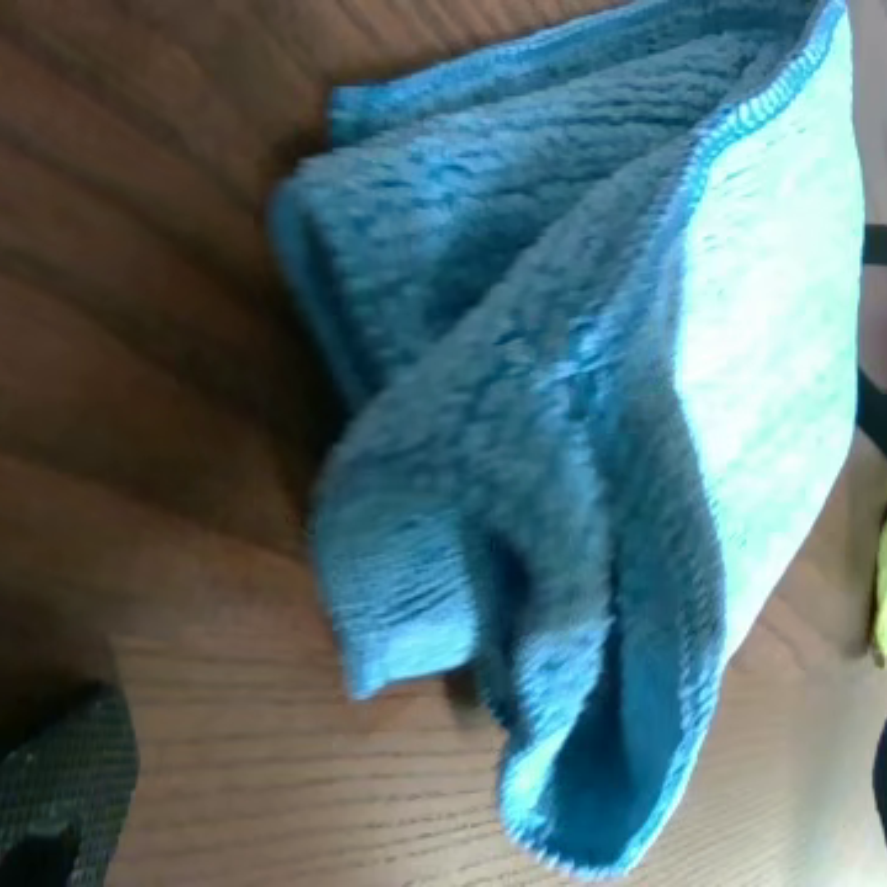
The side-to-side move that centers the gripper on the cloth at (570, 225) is 1.1 centimetres right.
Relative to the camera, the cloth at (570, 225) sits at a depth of 10.7 centimetres.
